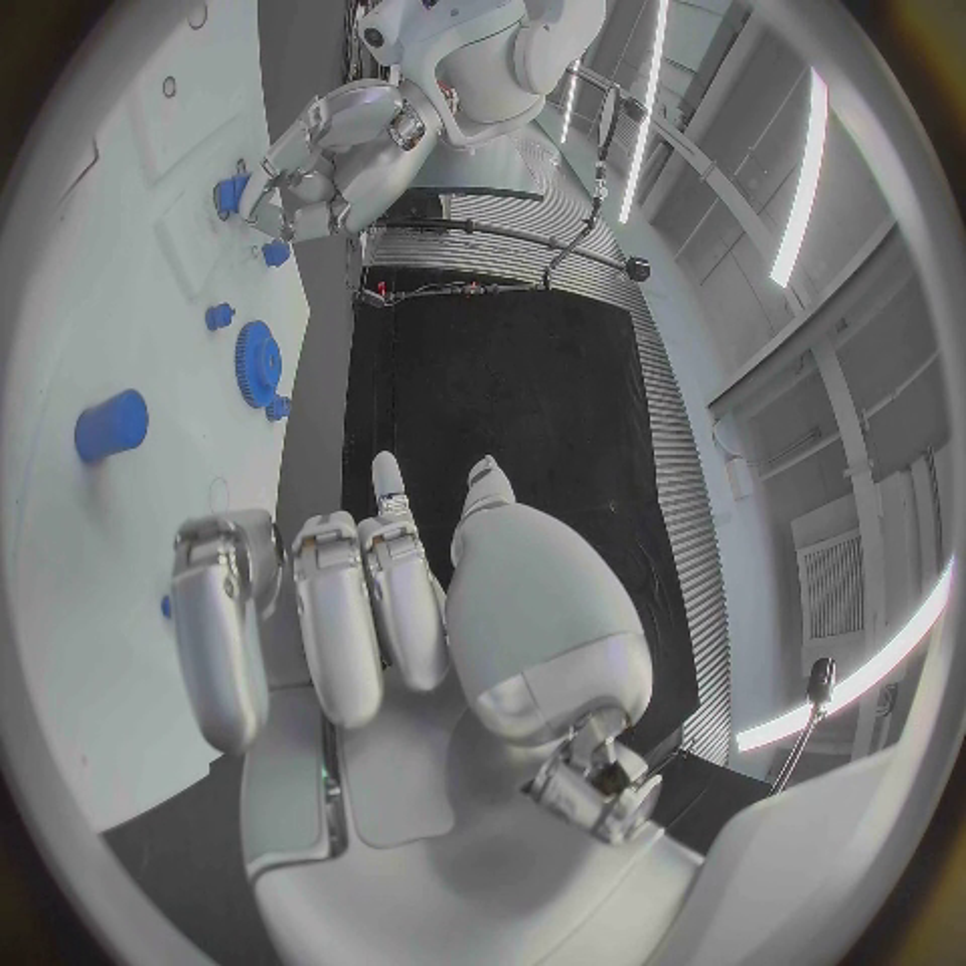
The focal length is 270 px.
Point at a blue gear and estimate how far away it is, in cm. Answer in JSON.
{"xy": [256, 353], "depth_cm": 17.2}
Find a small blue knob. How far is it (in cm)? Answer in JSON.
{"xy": [276, 252], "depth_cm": 17.8}
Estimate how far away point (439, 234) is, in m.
1.116
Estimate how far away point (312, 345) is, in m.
0.340
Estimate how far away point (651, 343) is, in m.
1.423
